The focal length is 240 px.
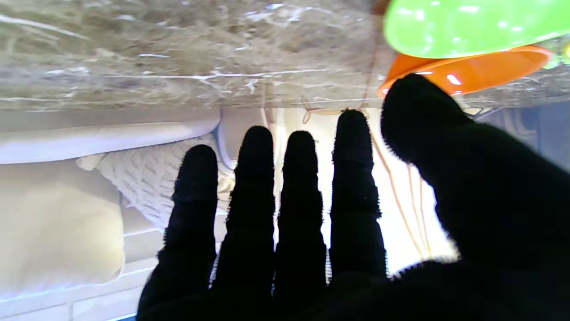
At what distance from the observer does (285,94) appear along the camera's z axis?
39.2 cm

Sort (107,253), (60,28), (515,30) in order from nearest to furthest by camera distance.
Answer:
1. (515,30)
2. (60,28)
3. (107,253)

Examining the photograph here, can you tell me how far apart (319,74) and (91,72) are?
0.268m

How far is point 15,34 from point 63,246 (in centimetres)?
30.3

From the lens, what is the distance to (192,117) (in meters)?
0.449

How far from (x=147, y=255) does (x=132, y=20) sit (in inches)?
13.40

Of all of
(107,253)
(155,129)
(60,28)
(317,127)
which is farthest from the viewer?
(317,127)

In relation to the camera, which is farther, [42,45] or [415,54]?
[42,45]

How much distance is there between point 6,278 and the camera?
322 millimetres

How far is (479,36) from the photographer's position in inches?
6.54

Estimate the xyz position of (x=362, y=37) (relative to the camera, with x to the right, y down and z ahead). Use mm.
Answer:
(74, -117, 236)

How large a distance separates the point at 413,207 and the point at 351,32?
0.488 metres

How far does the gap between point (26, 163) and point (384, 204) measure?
2.174 ft

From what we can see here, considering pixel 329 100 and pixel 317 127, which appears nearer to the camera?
pixel 329 100

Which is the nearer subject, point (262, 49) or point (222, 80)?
point (262, 49)

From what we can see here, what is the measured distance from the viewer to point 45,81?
280mm

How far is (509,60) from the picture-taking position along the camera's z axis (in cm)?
23.6

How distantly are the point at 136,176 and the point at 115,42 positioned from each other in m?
0.263

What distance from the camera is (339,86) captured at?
1.237 ft

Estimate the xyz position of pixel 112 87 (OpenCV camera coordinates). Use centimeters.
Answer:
(-22.6, -9.1, 31.4)

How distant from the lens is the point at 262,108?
466 mm

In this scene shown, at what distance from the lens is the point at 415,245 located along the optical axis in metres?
0.556

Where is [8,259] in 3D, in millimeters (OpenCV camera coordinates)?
(-388, 142, 330)
